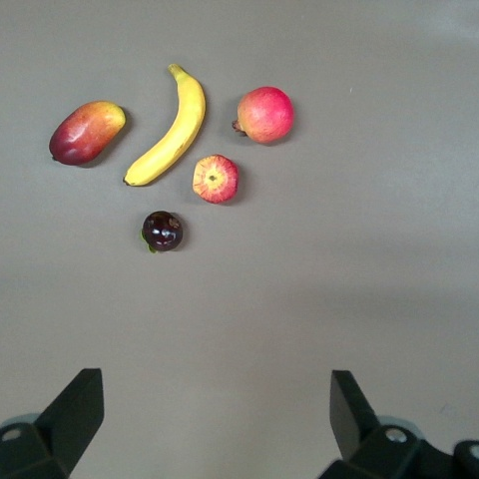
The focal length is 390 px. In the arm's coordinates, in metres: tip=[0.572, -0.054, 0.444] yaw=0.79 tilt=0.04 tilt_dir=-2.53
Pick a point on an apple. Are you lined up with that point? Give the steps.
Apple: pixel (216, 179)
Going straight down, the gripper lands at: (246, 260)
Error right in the image ≈ -0.038 m
Error up in the image ≈ 0.122 m
Image right, in the arm's axes = (cos(yaw), sin(yaw)) = (cos(0.79), sin(0.79)) = (0.704, 0.710)
Image up, in the arm's axes = (-sin(yaw), cos(yaw)) = (-0.710, 0.704)
Move = error right × image right + error up × image up = -0.038 × (0.704, 0.710) + 0.122 × (-0.710, 0.704) = (-0.113, 0.059) m
Goal = tip + move = (0.572, -0.054) + (-0.113, 0.059) = (0.459, 0.005) m
Length of the move = √((-0.113)² + 0.059²) = 0.127 m
Lined up (within 0.02 m)? 0.127 ≥ 0.02, so no
